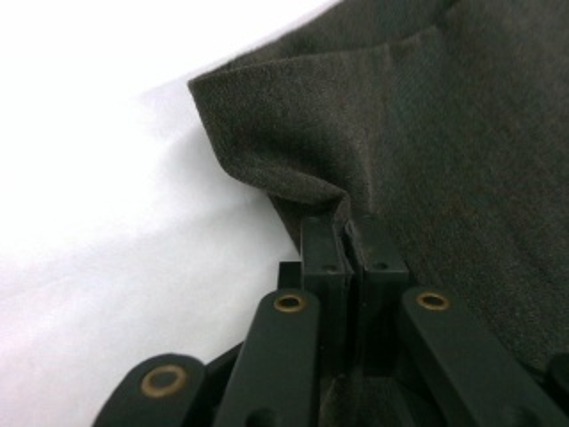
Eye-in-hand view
camera proximity the spot at pixel [560, 321] vs the spot at pixel [520, 187] = the spot at pixel [560, 321]
depth gap the spot at pixel [194, 185] vs the spot at pixel [205, 395] = 9.1 centimeters
estimated depth of the spot at pixel [420, 347] = 6.2 centimeters
lens-to-spot at pixel [278, 369] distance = 5.6 centimeters
